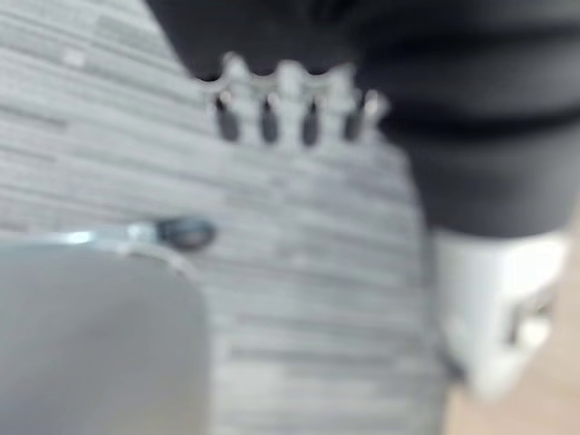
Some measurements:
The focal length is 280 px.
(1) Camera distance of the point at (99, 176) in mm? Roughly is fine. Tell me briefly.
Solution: 493 mm or so.
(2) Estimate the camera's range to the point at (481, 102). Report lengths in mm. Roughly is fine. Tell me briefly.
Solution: 75 mm.
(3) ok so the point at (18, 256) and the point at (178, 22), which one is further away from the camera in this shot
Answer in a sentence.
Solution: The point at (18, 256) is more distant.
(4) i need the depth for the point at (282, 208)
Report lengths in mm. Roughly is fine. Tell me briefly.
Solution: Somewhere near 612 mm.
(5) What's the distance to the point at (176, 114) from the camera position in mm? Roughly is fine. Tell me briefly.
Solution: 505 mm from the camera.
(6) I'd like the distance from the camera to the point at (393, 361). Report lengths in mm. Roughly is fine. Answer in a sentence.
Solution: The point at (393, 361) sits about 821 mm away.
